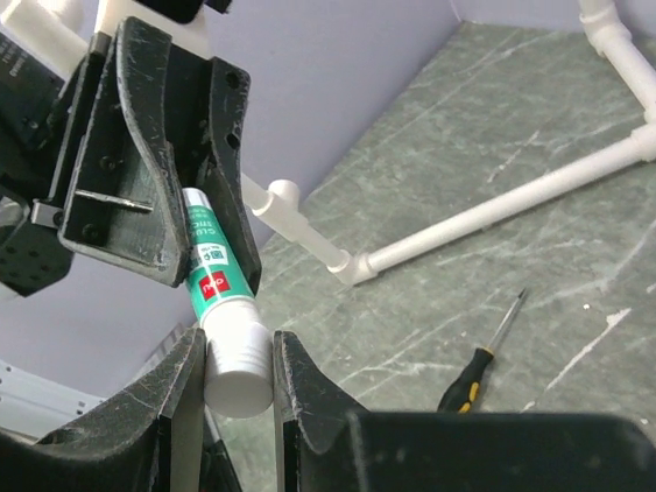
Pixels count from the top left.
(1) Judging by the image, how wide do you think the glue stick is in centimetres?
Solution: 1.9 cm
